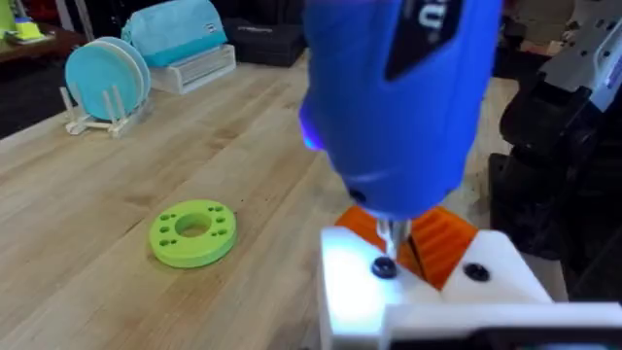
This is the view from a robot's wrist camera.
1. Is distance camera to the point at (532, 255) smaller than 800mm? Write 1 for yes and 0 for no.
1
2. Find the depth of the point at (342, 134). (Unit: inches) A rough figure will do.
4in
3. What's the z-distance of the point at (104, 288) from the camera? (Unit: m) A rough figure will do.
0.34m
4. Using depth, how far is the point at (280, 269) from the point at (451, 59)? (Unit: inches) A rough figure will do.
12in
